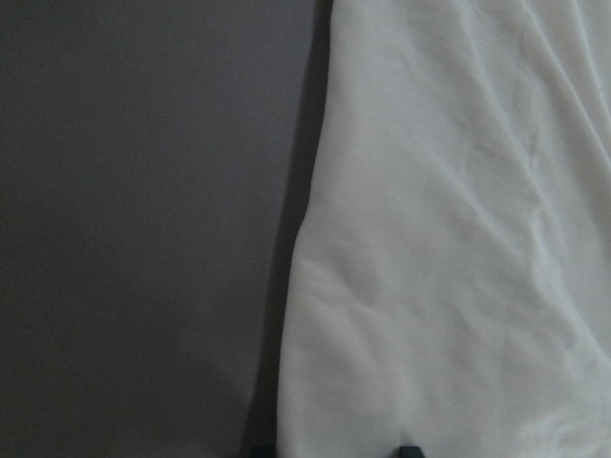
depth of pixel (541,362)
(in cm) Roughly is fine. Estimated at 19 centimeters.
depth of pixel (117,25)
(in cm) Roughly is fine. Estimated at 15 centimeters.
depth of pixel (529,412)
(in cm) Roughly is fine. Estimated at 18 centimeters.
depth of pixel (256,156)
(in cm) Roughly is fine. Estimated at 16 centimeters.
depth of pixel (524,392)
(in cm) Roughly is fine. Estimated at 18 centimeters.
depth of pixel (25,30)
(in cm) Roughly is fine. Estimated at 14 centimeters.
